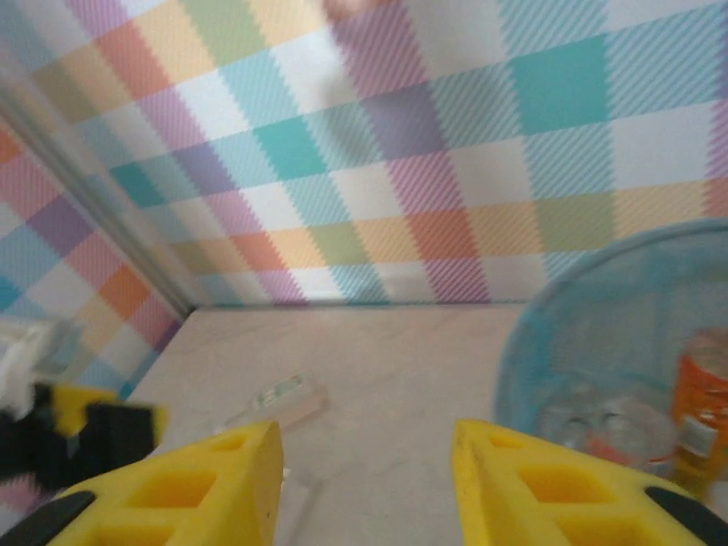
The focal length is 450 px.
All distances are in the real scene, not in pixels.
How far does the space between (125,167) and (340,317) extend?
460mm

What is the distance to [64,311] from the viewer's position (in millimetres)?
814

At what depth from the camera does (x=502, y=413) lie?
243 mm

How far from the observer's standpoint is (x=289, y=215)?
0.722 meters

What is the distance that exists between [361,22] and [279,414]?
509 millimetres

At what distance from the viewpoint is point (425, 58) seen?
480 millimetres

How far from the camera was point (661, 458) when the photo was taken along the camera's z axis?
1.024 feet

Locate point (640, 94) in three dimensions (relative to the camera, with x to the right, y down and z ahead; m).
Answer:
(0.278, -0.177, 0.435)

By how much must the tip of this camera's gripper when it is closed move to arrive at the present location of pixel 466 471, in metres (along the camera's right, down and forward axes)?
(0.018, 0.001, -0.011)

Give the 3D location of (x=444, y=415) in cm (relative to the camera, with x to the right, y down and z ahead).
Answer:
(10.9, 18.0, 57.0)

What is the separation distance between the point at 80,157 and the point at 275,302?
0.442 meters

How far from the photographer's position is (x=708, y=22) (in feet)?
1.250

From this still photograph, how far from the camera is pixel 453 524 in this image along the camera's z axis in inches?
18.56

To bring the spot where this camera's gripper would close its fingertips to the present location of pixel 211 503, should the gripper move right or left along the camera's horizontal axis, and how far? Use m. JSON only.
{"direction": "left", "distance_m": 0.022}

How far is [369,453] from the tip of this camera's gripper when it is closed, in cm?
51.7

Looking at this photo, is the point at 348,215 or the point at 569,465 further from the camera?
the point at 348,215

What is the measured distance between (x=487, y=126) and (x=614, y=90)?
0.129m

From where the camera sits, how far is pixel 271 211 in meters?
0.730

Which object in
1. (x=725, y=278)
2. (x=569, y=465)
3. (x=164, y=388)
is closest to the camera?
(x=569, y=465)

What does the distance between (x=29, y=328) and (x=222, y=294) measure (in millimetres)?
620

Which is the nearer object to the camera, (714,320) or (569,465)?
(569,465)

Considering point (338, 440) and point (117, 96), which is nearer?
point (338, 440)

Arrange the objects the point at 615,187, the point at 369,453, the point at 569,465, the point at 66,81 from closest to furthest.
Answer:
the point at 569,465
the point at 615,187
the point at 369,453
the point at 66,81

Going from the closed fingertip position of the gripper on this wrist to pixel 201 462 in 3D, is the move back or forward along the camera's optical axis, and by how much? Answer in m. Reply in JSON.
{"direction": "back", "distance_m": 0.021}

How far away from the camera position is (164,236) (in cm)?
88.2

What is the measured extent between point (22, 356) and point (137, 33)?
45.2 cm

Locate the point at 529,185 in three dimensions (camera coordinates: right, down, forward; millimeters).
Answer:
(209, -108, 544)
